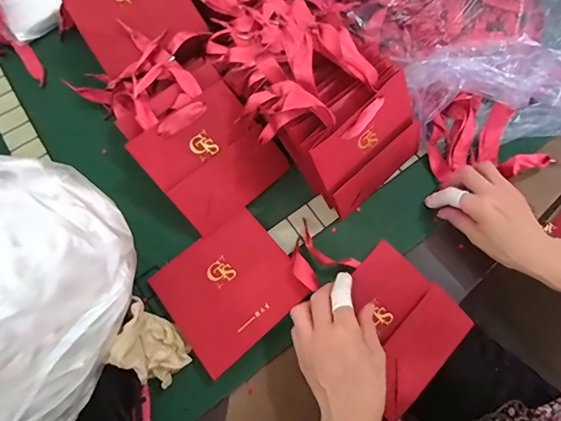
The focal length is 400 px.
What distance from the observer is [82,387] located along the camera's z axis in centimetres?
40.4

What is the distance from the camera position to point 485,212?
1.321 feet

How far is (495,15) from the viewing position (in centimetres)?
50.0

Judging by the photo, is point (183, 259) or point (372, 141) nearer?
point (372, 141)

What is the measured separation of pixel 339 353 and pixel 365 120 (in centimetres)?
22.5

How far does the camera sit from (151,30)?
53.2 cm

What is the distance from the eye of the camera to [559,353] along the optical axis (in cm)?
83.1

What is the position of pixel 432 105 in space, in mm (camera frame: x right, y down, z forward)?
(183, -126, 448)

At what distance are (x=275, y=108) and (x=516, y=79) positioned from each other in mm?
256

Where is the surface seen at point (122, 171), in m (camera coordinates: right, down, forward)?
(-0.203, -0.054, 0.550)

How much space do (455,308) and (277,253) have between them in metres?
0.212

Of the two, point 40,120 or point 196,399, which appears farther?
point 40,120

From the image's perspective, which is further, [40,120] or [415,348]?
[40,120]

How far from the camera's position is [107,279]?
38.3cm

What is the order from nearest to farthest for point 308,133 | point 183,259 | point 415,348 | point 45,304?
point 45,304 → point 308,133 → point 415,348 → point 183,259

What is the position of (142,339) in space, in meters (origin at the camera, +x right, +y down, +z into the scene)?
(-0.144, 0.136, 0.462)

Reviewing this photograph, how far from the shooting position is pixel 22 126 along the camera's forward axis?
1.909 ft

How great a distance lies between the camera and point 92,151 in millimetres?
557

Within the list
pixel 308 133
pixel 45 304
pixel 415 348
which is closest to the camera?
pixel 45 304

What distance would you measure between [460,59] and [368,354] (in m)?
0.316

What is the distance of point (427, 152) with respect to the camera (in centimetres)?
48.5

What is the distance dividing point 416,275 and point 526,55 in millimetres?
275

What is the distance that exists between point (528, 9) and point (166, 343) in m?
0.616
